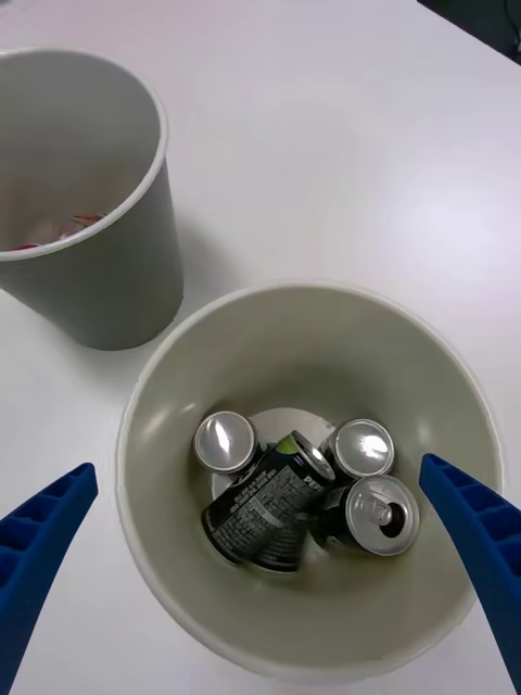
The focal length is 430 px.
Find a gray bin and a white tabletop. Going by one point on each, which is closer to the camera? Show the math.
Gray bin: pixel (119, 270), depth ≈ 33.8 cm
White tabletop: pixel (357, 140), depth ≈ 60.1 cm
Depths: 33.8 < 60.1
Answer: gray bin
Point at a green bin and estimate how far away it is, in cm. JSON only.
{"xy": [175, 369], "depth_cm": 26.8}
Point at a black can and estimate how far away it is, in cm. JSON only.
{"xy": [262, 505], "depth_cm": 32.1}
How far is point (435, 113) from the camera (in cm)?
62.1
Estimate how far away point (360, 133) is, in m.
0.606
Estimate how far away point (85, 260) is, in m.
0.298
